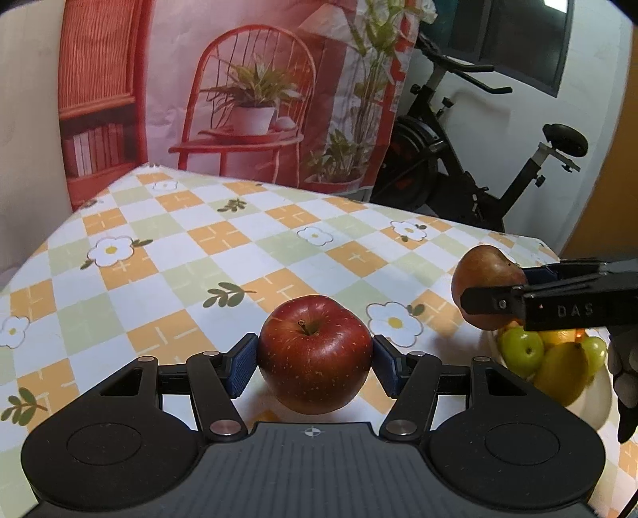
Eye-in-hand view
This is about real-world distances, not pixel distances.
distance from the point at (221, 372) to the point at (430, 322):
230 millimeters
direct distance the point at (164, 34)–the point at (367, 272):
670 millimeters
depth of the point at (335, 313):
144 millimeters
camera depth of the desk seen at (223, 254):
298 millimeters
estimated 3D distance, the point at (335, 313) to the desk seen at (223, 254):
188 millimeters
the point at (235, 388) depth from viewpoint:
102 millimeters
the point at (101, 224) / the point at (235, 388) distance:
318 millimeters
sensor-to-point at (221, 372) distance:
99 millimeters
